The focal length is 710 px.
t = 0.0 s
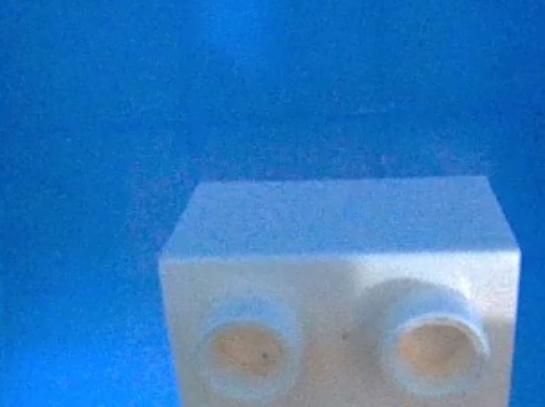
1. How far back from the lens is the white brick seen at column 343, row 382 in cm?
6.6
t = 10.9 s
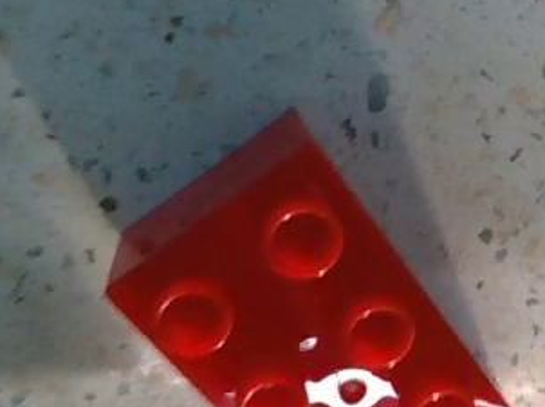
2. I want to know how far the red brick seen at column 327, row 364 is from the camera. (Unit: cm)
8.9
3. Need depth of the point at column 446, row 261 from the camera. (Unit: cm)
10.9
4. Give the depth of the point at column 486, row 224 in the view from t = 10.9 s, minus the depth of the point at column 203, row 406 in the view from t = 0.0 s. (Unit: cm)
3.9
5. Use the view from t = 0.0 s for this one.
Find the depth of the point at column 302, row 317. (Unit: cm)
6.5
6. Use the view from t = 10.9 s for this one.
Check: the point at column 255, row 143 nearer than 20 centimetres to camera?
yes
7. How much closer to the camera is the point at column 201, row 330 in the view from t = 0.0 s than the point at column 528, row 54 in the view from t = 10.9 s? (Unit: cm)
3.6
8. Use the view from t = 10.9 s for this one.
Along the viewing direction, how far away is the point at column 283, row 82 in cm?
9.8
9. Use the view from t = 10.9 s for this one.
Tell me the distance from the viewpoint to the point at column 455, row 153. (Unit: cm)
10.4
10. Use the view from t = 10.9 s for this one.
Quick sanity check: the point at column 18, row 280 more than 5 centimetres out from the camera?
yes
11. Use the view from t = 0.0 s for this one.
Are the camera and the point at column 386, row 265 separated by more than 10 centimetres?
no
